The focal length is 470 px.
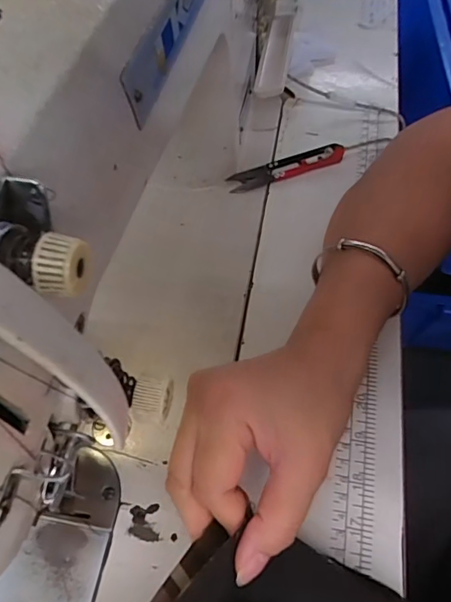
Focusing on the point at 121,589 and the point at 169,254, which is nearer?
the point at 121,589

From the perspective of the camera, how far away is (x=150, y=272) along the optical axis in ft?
1.193

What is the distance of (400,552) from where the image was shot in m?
0.265

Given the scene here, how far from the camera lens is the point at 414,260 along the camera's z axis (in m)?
0.323

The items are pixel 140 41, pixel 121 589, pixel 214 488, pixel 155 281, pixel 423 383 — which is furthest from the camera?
pixel 423 383

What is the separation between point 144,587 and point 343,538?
11.5 centimetres

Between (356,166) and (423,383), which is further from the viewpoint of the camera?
(423,383)

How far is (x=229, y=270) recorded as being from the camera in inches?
14.51

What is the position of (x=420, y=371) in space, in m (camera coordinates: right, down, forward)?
(0.476, 0.171, 1.139)

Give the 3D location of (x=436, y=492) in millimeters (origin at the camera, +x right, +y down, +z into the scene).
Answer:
(193, 175, 428)

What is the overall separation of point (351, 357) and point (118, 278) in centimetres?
18.8

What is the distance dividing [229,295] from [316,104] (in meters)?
0.240

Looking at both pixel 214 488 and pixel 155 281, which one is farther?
pixel 155 281

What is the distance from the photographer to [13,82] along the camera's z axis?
0.134 meters

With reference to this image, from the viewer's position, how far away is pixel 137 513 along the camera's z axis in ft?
0.911

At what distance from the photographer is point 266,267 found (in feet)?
1.209

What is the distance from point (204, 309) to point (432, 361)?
93.8cm

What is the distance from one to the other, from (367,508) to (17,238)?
25.4 cm

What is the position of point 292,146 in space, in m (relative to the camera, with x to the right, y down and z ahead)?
(0.062, -0.145, 0.437)

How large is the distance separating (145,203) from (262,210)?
0.328 ft

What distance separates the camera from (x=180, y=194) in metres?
0.407

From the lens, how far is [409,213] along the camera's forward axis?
0.311 metres

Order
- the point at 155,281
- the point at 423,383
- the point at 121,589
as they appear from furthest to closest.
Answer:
the point at 423,383
the point at 155,281
the point at 121,589
